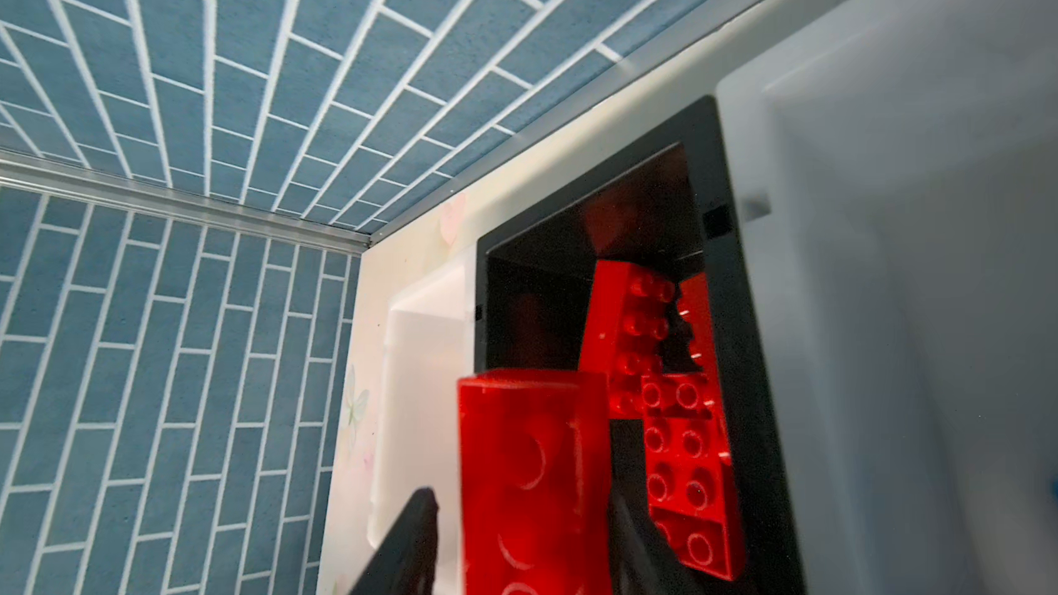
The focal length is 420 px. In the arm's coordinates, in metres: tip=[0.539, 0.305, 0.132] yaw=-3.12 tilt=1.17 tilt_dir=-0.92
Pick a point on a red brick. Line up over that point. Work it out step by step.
Red brick: pixel (529, 496)
Spot straight below the gripper: (708, 486)
Error right in the picture ≈ 0.013 m (measured in the arm's xy plane; from this camera angle, the point appears left of the landing spot)
Error up in the picture ≈ 0.003 m
Picture right, in the arm's axes = (cos(yaw), sin(yaw)) = (cos(-3.12), sin(-3.12)) = (-1.000, -0.022)
Picture up, in the arm's axes = (-sin(yaw), cos(yaw)) = (0.022, -1.000)
Move = error right × picture right + error up × picture up = 0.013 × (-1.000, -0.022) + 0.003 × (0.022, -1.000) = (-0.013, -0.003) m
New position = tip + move = (0.539, 0.305) + (-0.013, -0.003) = (0.526, 0.302) m
Length of the move = √((-0.013)² + (-0.003)²) = 0.013 m
Already lined up (within 0.02 m)? 0.013 < 0.02, so yes
